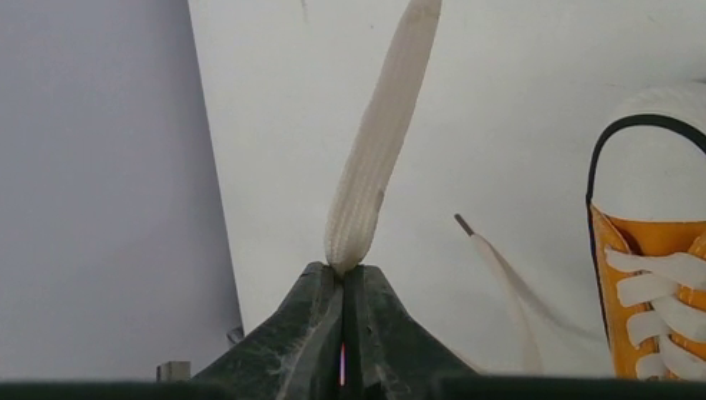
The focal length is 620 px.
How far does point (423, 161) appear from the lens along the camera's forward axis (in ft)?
1.31

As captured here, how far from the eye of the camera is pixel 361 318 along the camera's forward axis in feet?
0.33

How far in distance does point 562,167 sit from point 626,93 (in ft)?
0.17

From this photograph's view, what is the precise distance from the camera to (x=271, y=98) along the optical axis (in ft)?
1.85

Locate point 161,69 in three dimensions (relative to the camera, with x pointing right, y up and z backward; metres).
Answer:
(-0.231, 0.157, -0.741)

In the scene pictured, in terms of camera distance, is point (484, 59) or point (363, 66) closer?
point (484, 59)

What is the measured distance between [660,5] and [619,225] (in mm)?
89

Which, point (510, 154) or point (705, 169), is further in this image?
point (510, 154)

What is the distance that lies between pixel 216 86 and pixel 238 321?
35.4cm

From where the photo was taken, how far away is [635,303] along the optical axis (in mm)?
240

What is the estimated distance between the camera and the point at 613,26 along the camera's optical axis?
0.856 feet

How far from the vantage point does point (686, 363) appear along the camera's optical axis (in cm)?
21.9

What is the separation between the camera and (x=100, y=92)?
0.71m

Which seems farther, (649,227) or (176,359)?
(176,359)

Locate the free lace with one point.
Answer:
[383, 109]

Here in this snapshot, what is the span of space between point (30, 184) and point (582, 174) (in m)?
0.62

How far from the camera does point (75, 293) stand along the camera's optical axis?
744 millimetres

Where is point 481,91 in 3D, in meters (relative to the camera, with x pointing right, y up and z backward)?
(0.071, 0.060, -0.339)
